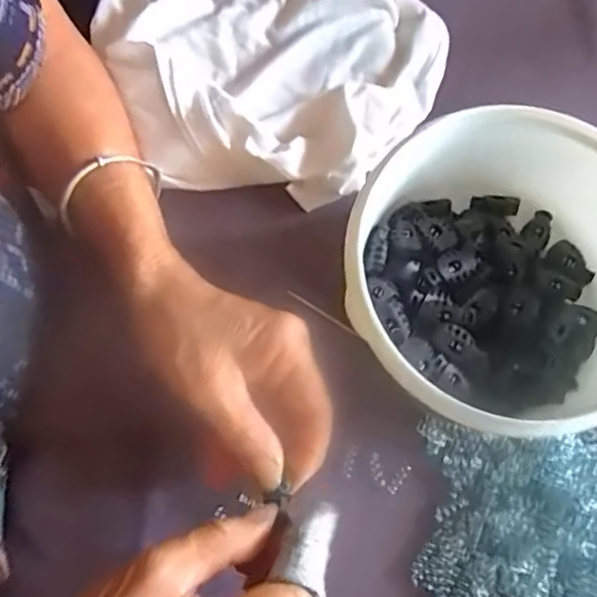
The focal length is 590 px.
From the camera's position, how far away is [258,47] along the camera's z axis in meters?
0.37

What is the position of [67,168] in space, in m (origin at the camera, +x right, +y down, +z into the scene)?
(-0.121, -0.068, 0.319)

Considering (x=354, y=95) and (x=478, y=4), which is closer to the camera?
(x=354, y=95)

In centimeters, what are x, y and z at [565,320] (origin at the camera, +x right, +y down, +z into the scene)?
(14.7, 1.2, 32.0)

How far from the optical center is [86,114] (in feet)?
1.07

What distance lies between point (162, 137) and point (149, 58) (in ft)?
0.14

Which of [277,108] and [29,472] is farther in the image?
[277,108]

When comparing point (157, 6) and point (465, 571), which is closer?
point (465, 571)

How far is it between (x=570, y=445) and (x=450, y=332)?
95 millimetres

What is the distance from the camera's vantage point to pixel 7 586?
0.32m

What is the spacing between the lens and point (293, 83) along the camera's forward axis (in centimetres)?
36.6

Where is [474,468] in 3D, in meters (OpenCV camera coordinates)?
(0.098, 0.094, 0.319)

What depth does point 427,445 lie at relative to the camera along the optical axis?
1.076ft

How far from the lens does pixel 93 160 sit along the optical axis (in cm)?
31.3

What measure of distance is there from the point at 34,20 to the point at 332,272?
0.20 meters

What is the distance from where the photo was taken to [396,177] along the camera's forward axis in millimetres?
313

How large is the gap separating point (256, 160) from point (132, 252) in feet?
0.32

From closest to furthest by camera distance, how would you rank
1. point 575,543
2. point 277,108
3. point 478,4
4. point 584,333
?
point 575,543 < point 584,333 < point 277,108 < point 478,4

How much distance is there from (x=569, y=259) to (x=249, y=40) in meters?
0.23

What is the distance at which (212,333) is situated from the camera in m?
0.28

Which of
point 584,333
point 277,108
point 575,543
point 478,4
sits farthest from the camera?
point 478,4

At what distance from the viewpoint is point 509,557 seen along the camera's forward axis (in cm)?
29.9
